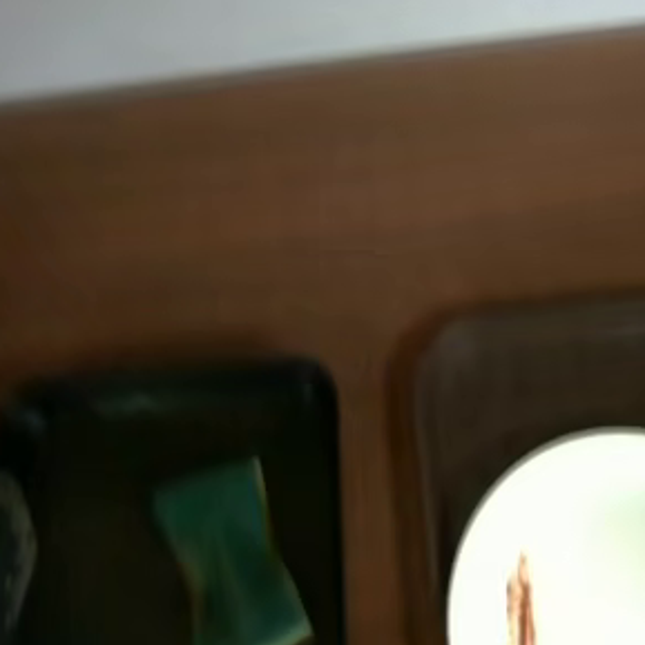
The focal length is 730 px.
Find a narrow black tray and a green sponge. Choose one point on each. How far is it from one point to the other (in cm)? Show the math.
Narrow black tray: pixel (106, 431), depth ≈ 42.2 cm
Green sponge: pixel (208, 507), depth ≈ 39.6 cm
Gap in the image plane ≈ 7.5 cm
Depth gap = 42.2 − 39.6 = 2.6 cm
Total distance = √(gap in the image plane² + depth gap²) = √(7.5² + 2.6²) = 7.9 cm
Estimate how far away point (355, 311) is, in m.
0.459
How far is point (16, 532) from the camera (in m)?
0.092
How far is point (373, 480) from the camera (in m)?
0.405
